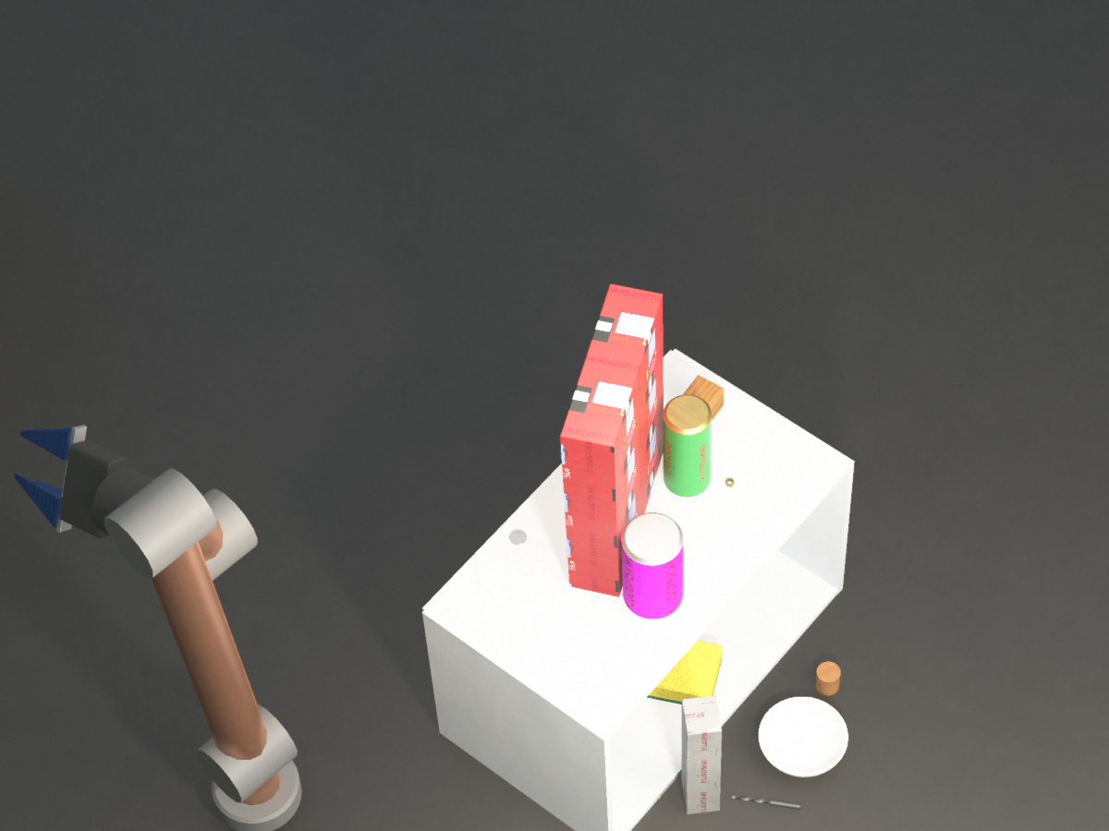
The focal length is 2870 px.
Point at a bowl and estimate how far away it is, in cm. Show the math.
Pixel: (803, 737)
Edges: (773, 706), (833, 766)
Size in the image = √((833 − 773)² + (766 − 706)²) = 85 px
Real size ≈ 9.8 cm
Distance = focal length × real size / size in the image = 2870 × 9.8 / 85 = 330.9 cm
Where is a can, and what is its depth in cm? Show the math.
Pixel: (652, 565)
Edges: (622, 566), (683, 566)
Size in the image = 683 − 622 = 61 px
Real size ≈ 6.5 cm
Distance = focal length × real size / size in the image = 2870 × 6.5 / 61 = 305.8 cm
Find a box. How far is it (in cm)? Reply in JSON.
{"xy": [700, 754], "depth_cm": 318.5}
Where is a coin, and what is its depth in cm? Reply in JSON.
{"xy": [517, 536], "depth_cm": 319.4}
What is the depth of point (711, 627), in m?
3.43
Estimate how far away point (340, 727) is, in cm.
338.3
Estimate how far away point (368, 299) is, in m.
3.74
